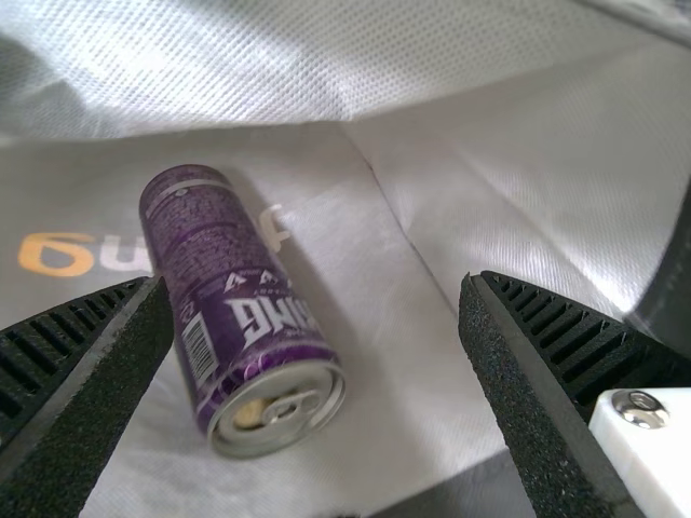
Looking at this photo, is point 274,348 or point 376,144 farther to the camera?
point 376,144

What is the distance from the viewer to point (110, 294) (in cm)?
10.1

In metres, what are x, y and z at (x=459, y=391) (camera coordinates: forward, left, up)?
(0.246, -0.066, -0.077)

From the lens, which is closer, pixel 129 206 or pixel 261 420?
pixel 261 420

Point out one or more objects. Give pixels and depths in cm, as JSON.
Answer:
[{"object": "purple can", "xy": [238, 308], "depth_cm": 16.0}]

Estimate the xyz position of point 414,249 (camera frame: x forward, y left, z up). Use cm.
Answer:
(30.1, -4.8, 0.6)

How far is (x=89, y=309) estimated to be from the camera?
0.305ft

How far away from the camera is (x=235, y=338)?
150 mm

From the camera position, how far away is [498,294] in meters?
0.10

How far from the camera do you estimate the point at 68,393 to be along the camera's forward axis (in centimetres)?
7.0

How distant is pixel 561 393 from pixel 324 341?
106 millimetres

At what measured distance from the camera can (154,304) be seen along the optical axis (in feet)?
0.35

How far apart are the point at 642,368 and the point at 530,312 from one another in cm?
2.4

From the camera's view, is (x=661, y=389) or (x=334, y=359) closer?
(x=661, y=389)

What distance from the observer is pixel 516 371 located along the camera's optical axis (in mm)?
79

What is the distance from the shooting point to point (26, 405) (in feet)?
0.22

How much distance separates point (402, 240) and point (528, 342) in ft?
0.73

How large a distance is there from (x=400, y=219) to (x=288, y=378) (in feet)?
0.61
